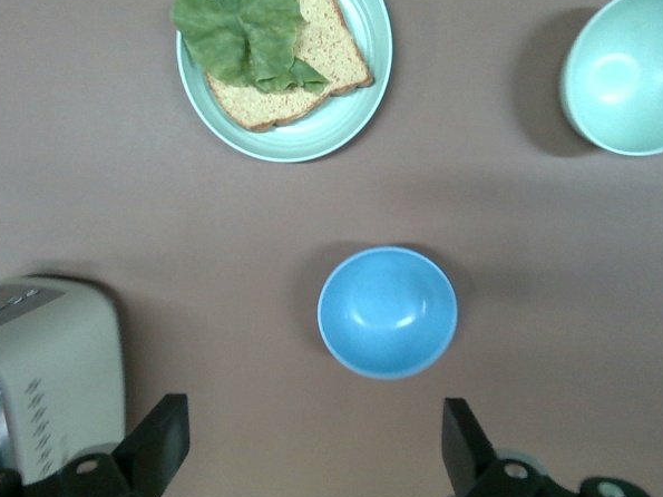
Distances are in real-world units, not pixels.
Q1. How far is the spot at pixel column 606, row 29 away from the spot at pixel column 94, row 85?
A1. 19.3 inches.

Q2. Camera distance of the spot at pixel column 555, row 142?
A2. 16.7 inches.

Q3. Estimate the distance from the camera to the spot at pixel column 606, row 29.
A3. 14.9 inches.

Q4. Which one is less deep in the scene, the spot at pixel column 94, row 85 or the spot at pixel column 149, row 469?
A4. The spot at pixel column 149, row 469.

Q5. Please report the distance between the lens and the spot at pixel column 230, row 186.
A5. 18.0 inches.

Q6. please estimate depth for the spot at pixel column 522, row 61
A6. 16.2 inches.

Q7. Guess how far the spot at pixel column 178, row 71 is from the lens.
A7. 17.2 inches.

